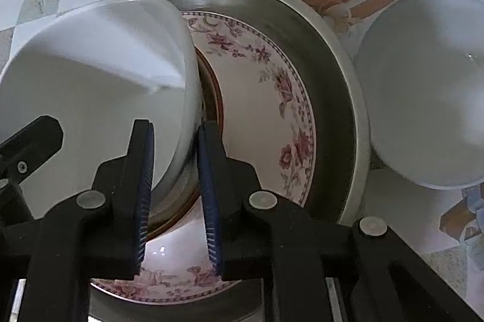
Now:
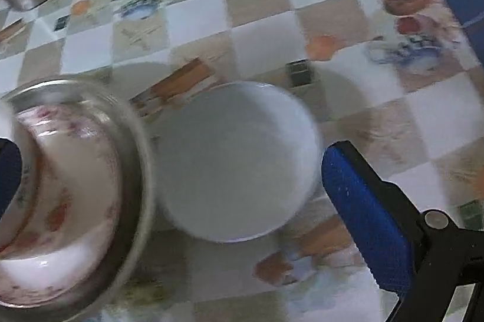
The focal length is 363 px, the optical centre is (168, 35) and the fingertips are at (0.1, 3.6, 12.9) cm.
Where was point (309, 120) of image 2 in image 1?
out of view
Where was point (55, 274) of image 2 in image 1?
[201, 247]
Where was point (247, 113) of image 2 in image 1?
[452, 24]
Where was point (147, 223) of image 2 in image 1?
[360, 167]
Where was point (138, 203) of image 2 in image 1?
[345, 142]
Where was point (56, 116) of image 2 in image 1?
[195, 26]
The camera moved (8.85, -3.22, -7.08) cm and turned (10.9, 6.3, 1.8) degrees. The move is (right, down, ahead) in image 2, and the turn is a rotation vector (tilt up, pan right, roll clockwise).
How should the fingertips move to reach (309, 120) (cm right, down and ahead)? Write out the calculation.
In image 1: out of view, so can't triangulate
Depth by eye ~ 22.0 cm
Right of the camera ~ 9.2 cm
Down from the camera ~ 5.6 cm
Offset = (right, down, depth) - fingertips = (9.2, 5.6, 22.0) - (0.1, 3.6, 12.9) = (9.1, 2.0, 9.1) cm
Would closing now pinch that exact spot? no
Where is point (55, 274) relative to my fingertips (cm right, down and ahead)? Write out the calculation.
In image 1: (201, 247)
Lens distortion: too large to triangulate
Depth by eye ~ 22.2 cm
Right of the camera ~ -8.5 cm
Down from the camera ~ 18.1 cm
Offset = (right, down, depth) - fingertips = (-8.5, 18.1, 22.2) - (0.1, 3.6, 12.9) = (-8.6, 14.5, 9.3) cm
Would closing now pinch that exact spot? no
